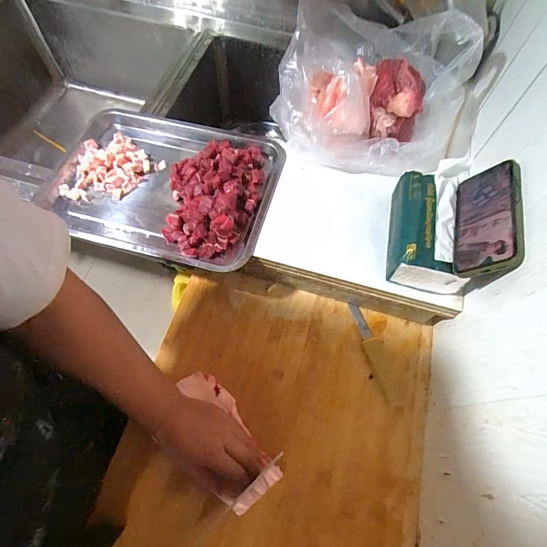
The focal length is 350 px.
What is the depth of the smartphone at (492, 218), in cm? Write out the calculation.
Opposite edges: (496, 164), (495, 273)
Physical span parallel to the image plane ≈ 12.9 cm
Apparent span = √((496 − 495)² + (273 − 164)²) = 109 px
Distance from the camera = focal length × physical span ÷ apparent span = 350 × 12.9 ÷ 109 = 41.4 cm
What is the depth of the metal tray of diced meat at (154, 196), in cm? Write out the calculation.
Opposite edges: (54, 171), (266, 216)
Physical span parallel to the image plane ≈ 34.4 cm
Apparent span = √((266 − 54)² + (216 − 171)²) = 217 px
Distance from the camera = focal length × physical span ÷ apparent span = 350 × 34.4 ÷ 217 = 55.5 cm
